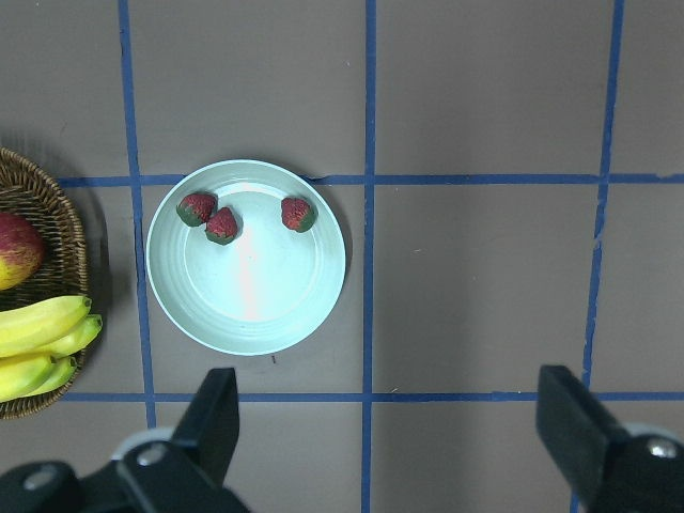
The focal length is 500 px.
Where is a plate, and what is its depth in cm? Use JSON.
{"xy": [251, 310], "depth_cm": 52.8}
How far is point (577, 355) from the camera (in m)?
0.543
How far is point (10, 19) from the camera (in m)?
0.482
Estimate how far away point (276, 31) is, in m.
0.485
